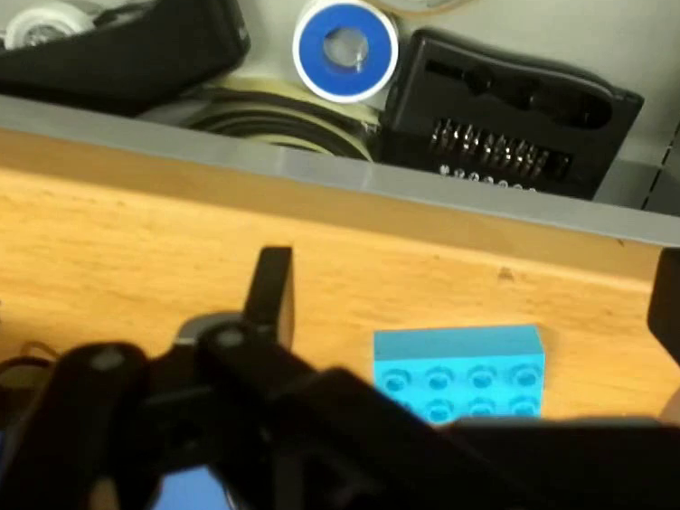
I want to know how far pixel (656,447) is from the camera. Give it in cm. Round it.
Its depth is about 9 cm.

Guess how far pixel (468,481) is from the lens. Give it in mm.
That's 73 mm.

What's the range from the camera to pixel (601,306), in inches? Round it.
Somewhere near 11 in.

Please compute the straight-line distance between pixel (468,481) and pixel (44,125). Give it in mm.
Roughly 289 mm.

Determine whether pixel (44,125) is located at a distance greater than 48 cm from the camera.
No

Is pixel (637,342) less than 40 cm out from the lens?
Yes

